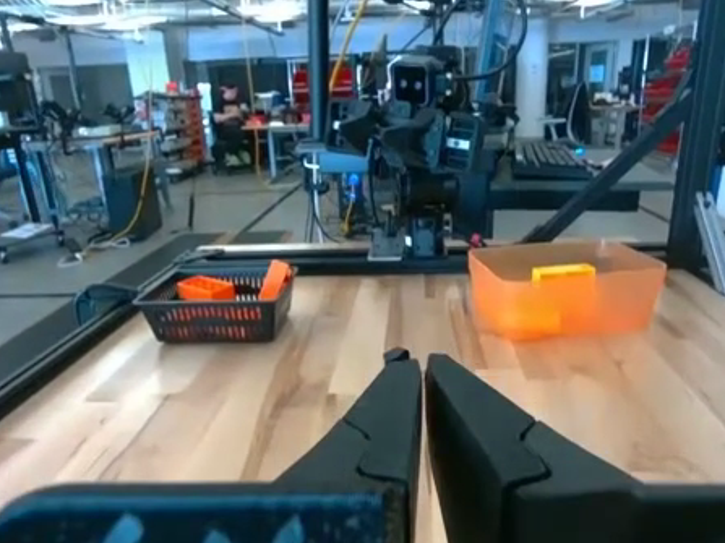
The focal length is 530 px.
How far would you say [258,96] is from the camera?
3.939 meters

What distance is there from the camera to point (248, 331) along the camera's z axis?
0.448 metres

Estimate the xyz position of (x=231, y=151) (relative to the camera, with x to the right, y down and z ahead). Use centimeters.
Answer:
(-101.8, -93.1, 412.3)

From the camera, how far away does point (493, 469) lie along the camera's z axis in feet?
0.203

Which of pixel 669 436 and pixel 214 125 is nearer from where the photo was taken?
pixel 669 436

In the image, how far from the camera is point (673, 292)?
19.23 inches

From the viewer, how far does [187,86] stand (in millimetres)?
3937

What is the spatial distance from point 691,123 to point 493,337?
0.402 meters

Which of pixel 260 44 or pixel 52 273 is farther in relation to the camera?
pixel 260 44

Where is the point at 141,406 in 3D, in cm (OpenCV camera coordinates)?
(-15.9, 9.7, 37.8)

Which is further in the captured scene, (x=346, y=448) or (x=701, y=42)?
(x=701, y=42)

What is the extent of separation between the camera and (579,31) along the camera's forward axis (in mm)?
3083

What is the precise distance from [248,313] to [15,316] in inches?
93.02

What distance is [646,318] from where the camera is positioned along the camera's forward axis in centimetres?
43.1

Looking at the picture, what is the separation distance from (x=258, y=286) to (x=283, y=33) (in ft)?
12.297

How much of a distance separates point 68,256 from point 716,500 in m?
3.369

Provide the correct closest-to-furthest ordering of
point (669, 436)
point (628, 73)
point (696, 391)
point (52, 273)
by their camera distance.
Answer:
point (669, 436), point (696, 391), point (52, 273), point (628, 73)

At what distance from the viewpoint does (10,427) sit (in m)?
0.365

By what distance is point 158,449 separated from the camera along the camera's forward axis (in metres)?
0.335

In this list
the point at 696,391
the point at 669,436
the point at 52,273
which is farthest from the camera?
the point at 52,273

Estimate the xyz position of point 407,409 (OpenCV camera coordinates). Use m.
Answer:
(0.007, 0.020, 0.077)

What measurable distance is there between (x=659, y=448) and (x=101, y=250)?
3.186 meters

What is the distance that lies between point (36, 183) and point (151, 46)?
1277 mm
